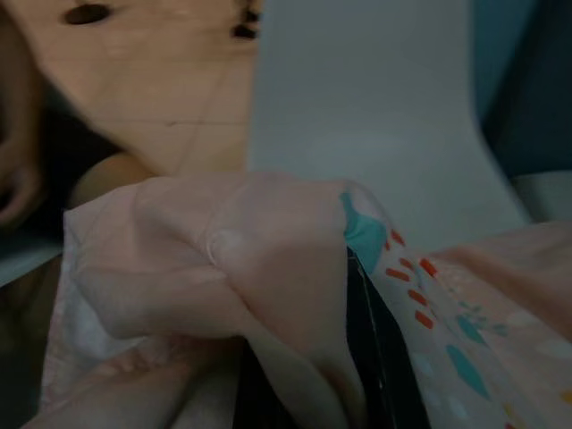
Q1. Report the depth value at the surface at (188, 225). Roughly is fine.
A1. Around 9 cm

Q2. Report the depth value at the surface at (165, 389). Roughly is fine.
A2. Around 7 cm

Q3. Report the depth value at the surface at (239, 217). Roughly is fine.
A3. Around 9 cm

Q4. Report the depth value at the surface at (377, 326). Roughly is fine.
A4. Around 7 cm

